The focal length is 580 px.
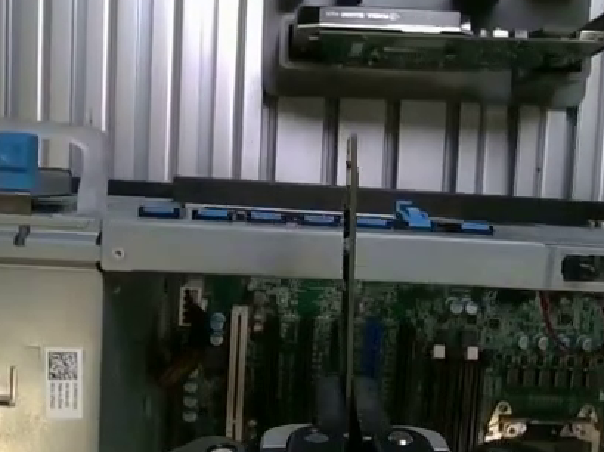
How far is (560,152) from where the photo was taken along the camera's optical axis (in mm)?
383

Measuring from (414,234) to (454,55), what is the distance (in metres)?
0.150

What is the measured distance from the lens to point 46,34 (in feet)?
1.153

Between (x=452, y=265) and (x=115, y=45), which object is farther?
(x=115, y=45)

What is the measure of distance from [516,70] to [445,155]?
6.7cm

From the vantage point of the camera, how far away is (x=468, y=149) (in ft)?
1.242

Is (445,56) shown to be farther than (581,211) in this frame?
No

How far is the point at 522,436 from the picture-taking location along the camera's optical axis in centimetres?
37.2

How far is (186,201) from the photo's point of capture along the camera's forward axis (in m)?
0.350

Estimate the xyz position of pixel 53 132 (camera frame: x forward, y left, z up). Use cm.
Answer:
(22.6, 9.7, 3.7)

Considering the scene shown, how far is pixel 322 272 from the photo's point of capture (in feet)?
0.668

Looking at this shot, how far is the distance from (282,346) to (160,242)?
177 mm

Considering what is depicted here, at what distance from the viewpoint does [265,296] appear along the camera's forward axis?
35.6 centimetres

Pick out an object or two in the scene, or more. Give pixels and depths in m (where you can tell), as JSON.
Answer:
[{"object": "motherboard", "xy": [446, 353], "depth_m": 0.365}, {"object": "ram", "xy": [353, 263]}, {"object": "case wall", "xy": [313, 254], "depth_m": 0.203}]

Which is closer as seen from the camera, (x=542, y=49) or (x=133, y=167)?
(x=542, y=49)

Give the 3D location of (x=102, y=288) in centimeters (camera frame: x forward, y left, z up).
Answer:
(20.3, 7.0, -2.2)

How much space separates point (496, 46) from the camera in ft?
0.989

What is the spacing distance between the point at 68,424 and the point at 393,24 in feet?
0.755
